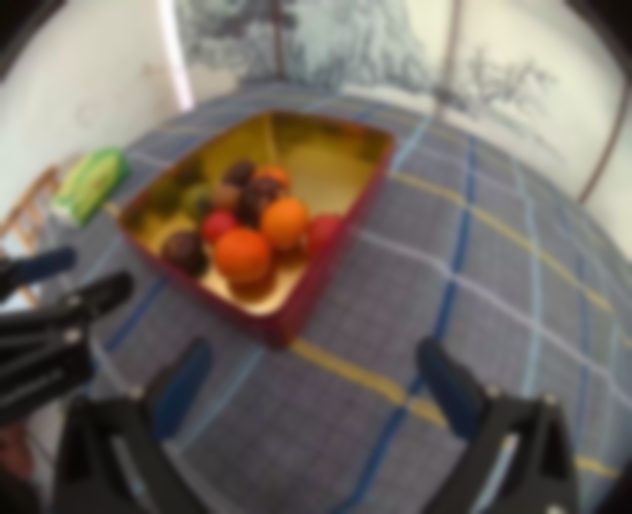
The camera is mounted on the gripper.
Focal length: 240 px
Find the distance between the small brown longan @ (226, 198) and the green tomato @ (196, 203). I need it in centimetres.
around 3.0 centimetres

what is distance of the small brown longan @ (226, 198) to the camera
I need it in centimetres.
around 18.4 centimetres

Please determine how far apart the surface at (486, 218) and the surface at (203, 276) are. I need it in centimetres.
around 29.8 centimetres

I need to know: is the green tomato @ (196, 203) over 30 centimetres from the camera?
nope

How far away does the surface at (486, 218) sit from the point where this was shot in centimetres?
around 22.4 centimetres

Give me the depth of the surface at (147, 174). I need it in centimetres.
around 27.9 centimetres

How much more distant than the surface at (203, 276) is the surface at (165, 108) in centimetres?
around 58.1 centimetres

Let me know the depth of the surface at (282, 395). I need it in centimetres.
around 13.1 centimetres

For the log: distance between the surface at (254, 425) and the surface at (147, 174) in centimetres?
around 35.3 centimetres

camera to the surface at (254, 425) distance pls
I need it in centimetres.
around 11.8 centimetres

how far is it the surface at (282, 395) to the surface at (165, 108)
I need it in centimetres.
around 120.4 centimetres

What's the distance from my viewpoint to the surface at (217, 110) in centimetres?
around 42.8 centimetres

